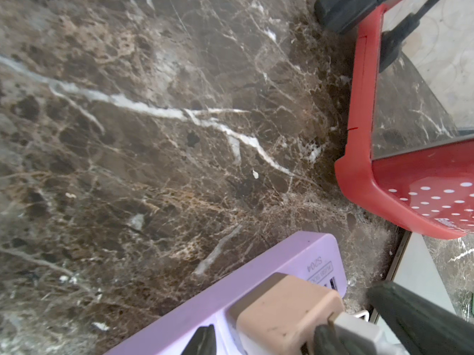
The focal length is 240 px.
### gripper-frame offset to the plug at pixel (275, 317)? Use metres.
0.006 metres right, 0.001 metres up and 0.009 metres forward.

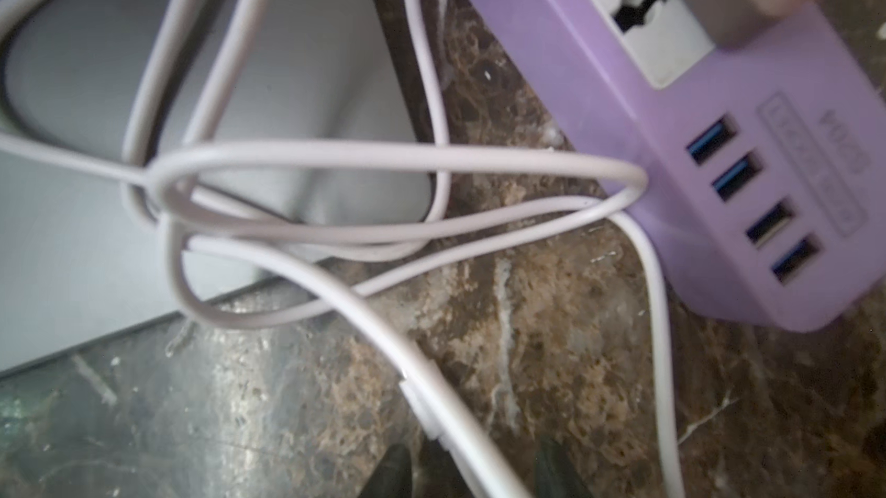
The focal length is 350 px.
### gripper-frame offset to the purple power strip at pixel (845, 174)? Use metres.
0.083 metres right, 0.069 metres up and 0.017 metres forward.

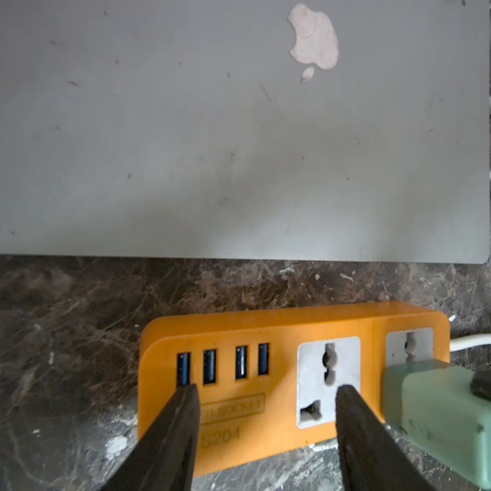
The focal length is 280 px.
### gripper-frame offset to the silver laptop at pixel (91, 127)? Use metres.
0.065 metres left, 0.079 metres up and 0.049 metres forward.

